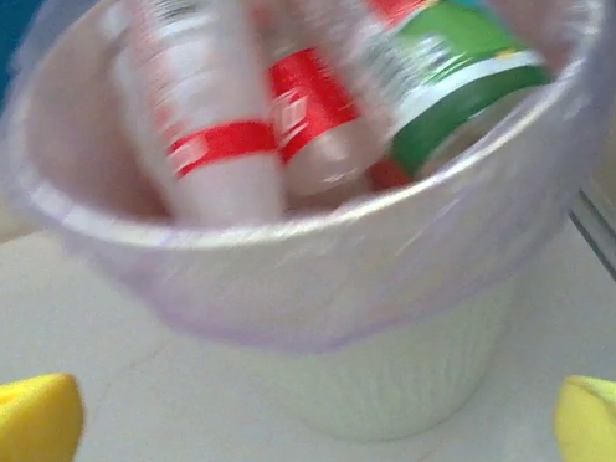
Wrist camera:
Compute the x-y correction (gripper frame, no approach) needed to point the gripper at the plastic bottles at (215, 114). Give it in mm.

41 mm left and 24 mm up

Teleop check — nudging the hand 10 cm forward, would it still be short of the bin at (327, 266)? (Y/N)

N

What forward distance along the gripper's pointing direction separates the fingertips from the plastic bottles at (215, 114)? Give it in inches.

5 in

